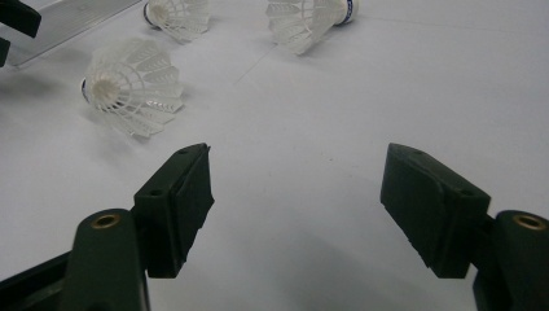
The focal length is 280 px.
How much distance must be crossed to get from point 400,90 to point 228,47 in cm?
15.7

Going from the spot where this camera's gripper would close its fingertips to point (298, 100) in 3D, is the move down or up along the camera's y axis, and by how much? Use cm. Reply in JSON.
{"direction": "up", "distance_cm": 4.5}

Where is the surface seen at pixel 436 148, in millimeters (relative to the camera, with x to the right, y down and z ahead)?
(90, -4, 154)

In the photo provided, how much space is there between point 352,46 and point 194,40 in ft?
0.503

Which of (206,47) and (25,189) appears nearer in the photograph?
(25,189)

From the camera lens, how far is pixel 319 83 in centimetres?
20.6

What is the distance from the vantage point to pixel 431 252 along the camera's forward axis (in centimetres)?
7.6

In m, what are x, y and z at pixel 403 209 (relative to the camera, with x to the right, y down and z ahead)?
(0.041, 0.017, 0.090)

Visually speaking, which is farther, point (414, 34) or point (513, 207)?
point (414, 34)

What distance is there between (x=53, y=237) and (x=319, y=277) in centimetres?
14.0

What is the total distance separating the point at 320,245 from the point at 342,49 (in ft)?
0.558

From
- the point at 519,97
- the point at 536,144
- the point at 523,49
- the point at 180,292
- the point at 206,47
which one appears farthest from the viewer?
the point at 206,47

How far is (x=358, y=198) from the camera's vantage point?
14.0 cm

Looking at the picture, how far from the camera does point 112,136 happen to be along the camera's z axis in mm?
198

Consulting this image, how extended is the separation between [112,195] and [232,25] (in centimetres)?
21.1

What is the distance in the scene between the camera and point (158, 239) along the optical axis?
6.7cm

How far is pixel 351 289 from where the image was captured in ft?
0.372

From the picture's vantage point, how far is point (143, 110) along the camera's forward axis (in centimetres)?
20.5

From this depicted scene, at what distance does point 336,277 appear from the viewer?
117 millimetres

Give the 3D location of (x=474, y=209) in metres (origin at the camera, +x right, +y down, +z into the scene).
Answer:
(0.048, 0.013, 0.067)

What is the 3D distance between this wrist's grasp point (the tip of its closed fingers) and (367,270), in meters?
0.052

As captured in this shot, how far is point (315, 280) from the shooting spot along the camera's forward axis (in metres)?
0.118

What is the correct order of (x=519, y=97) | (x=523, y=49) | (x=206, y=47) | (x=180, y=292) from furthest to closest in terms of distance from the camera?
1. (x=206, y=47)
2. (x=523, y=49)
3. (x=519, y=97)
4. (x=180, y=292)

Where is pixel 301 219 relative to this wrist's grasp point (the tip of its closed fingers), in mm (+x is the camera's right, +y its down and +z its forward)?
(4, 25, 24)

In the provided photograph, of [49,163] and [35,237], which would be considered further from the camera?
[49,163]

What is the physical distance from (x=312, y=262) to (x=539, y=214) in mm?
103

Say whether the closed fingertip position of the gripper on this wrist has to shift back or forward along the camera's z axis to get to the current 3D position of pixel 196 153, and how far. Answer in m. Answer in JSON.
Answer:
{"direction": "back", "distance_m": 0.026}
